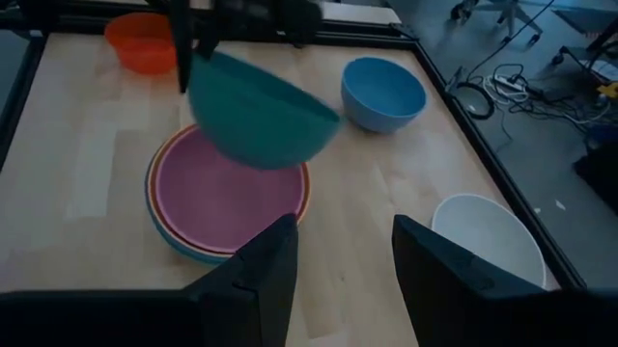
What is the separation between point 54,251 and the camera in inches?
13.47

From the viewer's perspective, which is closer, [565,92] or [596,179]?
[596,179]

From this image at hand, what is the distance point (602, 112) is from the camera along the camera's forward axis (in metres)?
2.214

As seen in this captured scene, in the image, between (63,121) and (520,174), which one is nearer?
(63,121)

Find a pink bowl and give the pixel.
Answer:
(232, 188)

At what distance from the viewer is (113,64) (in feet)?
1.708

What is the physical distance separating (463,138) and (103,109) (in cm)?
61.8

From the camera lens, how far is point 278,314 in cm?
7.8

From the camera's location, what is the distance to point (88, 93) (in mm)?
476

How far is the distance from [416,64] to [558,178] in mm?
1593

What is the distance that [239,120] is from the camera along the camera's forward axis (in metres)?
0.239

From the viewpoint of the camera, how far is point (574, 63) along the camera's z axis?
2545 millimetres

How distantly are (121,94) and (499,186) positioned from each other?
644 millimetres

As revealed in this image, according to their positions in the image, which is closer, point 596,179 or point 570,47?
point 596,179

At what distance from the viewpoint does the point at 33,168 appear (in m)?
0.391

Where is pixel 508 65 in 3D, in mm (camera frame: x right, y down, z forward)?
(1507, -846, 2379)

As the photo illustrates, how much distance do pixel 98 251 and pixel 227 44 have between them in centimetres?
43.8

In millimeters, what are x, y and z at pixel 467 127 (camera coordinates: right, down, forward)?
(304, -93, 608)
